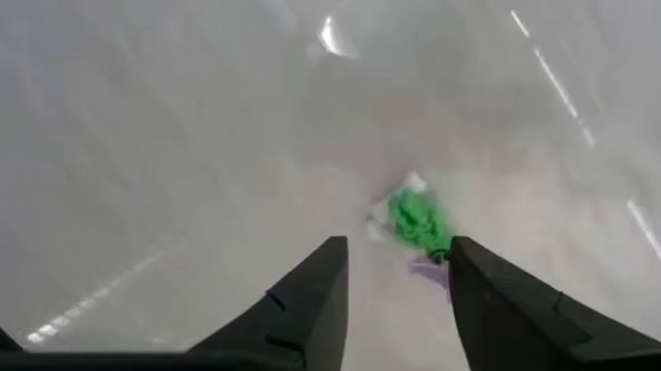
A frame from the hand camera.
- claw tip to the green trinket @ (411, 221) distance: 0.063 m
